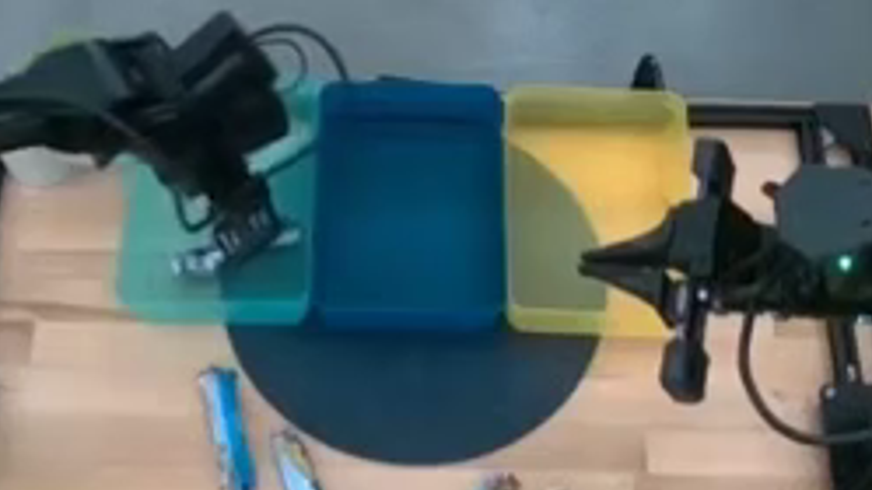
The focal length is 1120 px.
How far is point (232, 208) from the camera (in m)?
0.924
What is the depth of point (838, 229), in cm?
64.4
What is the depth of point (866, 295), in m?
0.705
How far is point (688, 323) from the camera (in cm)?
76.3
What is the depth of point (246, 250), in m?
0.915
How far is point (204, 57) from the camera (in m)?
0.822
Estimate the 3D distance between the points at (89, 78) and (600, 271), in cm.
38.6
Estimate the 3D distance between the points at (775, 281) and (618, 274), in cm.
11.3
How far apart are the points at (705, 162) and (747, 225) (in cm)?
6.4
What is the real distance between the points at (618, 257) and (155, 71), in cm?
36.4
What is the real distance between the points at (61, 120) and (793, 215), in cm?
47.8
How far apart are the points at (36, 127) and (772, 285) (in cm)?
50.3
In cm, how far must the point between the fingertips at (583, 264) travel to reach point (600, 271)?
2.1
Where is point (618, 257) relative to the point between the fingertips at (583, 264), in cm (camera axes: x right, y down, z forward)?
2.3, -0.5, -1.2
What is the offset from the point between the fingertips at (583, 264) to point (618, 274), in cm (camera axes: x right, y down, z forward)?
2.0, 0.8, -2.8
